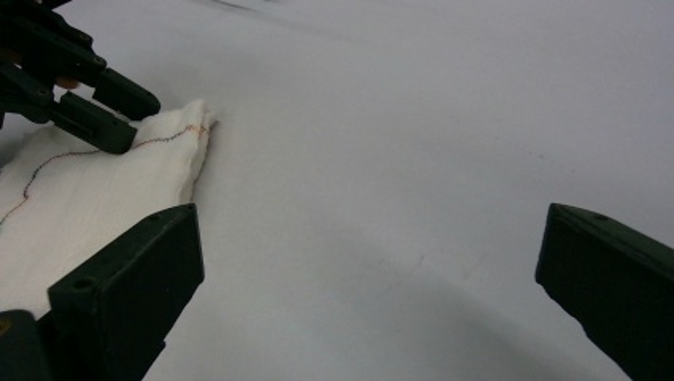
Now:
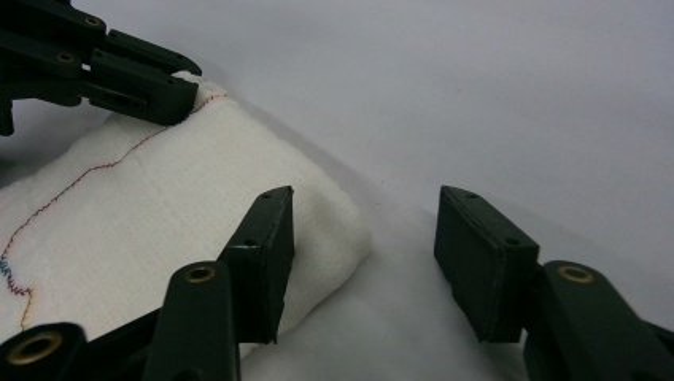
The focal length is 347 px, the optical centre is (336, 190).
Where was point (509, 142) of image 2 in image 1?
[327, 103]
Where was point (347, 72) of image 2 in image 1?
[258, 70]
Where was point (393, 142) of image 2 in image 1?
[270, 104]
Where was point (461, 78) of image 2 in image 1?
[317, 74]
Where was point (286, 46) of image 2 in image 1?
[228, 56]
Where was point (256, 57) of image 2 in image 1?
[209, 62]
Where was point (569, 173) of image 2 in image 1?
[349, 116]
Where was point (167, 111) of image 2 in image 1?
moved
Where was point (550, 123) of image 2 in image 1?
[351, 95]
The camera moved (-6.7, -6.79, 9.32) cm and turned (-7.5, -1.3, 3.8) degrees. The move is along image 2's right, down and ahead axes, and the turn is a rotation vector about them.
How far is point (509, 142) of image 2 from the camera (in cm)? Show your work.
In image 1: (327, 103)
Lens distortion: small
Without the rotation = (327, 103) rotated by (7.5, 1.3, -3.8) degrees = (327, 53)
Parallax in x = 327 - 509 = -182 px
Pixels from centre = 327 - 336 = -9 px
Depth = (focal length * move right - pixels from centre * move ahead) / parallax = (347 * (-6.7) - (-9) * 9.32) / (-182) = (-2324.9 - (-83.88)) / (-182) = -2241.02 / (-182) = 12.3 cm
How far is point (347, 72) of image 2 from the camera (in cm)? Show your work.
In image 1: (258, 70)
Lens distortion: small
Without the rotation = (258, 70) rotated by (7.5, 1.3, -3.8) degrees = (252, 23)
Parallax in x = 252 - 347 = -95 px
Pixels from centre = 252 - 336 = -84 px
Depth = (focal length * move right - pixels from centre * move ahead) / parallax = (347 * (-6.7) - (-84) * 9.32) / (-95) = (-2324.9 - (-782.88)) / (-95) = -1542.02 / (-95) = 16.2 cm
